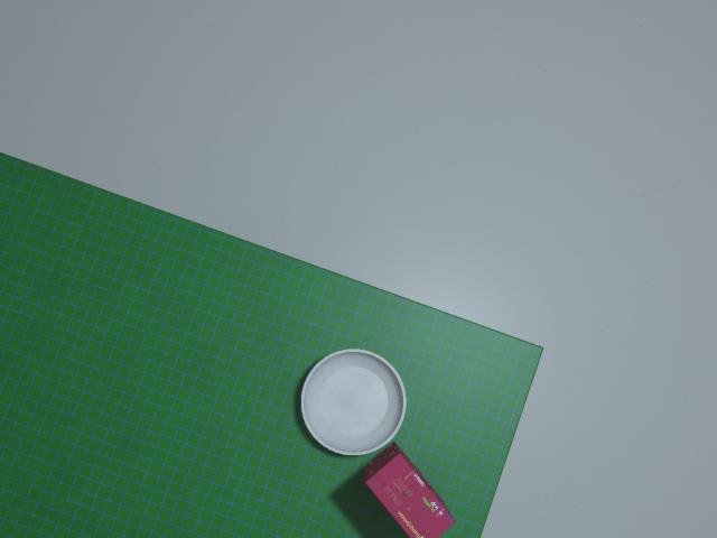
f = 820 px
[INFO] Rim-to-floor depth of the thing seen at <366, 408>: 33 millimetres
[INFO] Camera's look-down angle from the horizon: 83°
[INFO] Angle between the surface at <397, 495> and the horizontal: 0°
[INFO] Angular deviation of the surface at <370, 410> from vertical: 90°
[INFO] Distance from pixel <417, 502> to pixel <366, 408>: 198 millimetres
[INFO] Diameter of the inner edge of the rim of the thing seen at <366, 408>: 131 millimetres
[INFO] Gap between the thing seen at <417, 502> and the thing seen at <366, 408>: 8 millimetres
